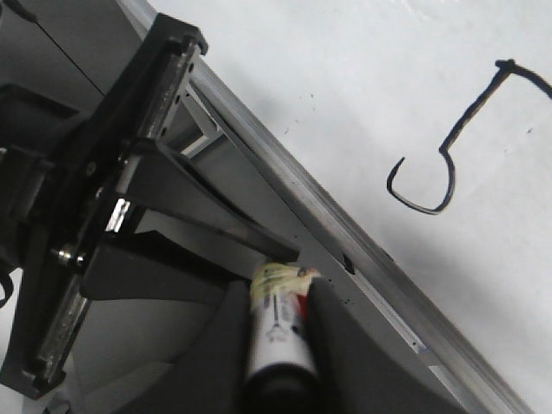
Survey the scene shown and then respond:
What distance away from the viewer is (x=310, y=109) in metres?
0.257

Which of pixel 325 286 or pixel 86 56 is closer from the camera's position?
pixel 325 286

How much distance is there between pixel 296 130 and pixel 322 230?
0.215 ft

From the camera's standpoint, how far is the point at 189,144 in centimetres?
128.1

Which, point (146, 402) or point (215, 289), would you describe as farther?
point (215, 289)

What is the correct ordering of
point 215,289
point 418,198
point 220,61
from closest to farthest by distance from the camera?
point 215,289, point 418,198, point 220,61

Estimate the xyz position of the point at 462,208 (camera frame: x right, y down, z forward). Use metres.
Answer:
(0.090, 0.001, 0.206)

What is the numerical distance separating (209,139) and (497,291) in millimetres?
1155

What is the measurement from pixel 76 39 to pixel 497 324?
864mm

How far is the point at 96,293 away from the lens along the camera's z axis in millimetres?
162

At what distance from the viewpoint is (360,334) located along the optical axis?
0.277 ft

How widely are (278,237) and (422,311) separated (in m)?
0.114

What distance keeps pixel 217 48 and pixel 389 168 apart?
160 mm

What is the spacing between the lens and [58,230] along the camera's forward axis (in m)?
0.154

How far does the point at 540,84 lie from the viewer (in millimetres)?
172

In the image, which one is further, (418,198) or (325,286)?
(418,198)

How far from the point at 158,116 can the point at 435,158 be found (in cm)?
13.2

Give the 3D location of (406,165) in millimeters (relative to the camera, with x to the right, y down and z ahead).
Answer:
(68, -22, 222)

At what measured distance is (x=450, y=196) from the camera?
20.9cm

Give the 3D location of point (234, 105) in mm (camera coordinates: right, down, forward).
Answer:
(-30, -73, 305)

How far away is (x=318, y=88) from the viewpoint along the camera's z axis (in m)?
0.250

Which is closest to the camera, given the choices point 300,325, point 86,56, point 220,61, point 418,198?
point 300,325

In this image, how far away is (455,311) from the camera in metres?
0.222
